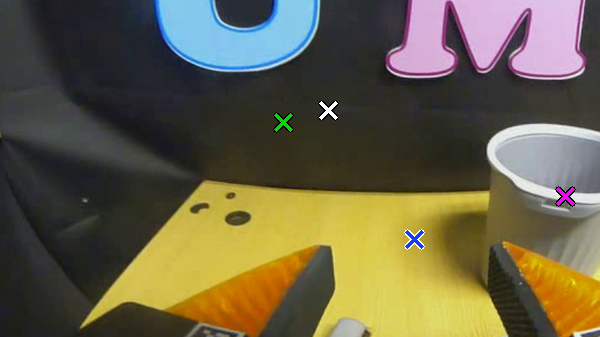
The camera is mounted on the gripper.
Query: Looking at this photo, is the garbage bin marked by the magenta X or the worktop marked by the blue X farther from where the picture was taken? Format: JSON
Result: {"result": "worktop"}
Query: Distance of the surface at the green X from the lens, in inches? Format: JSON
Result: {"result_in": 22.9}
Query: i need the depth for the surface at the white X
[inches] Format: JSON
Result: {"result_in": 21.7}
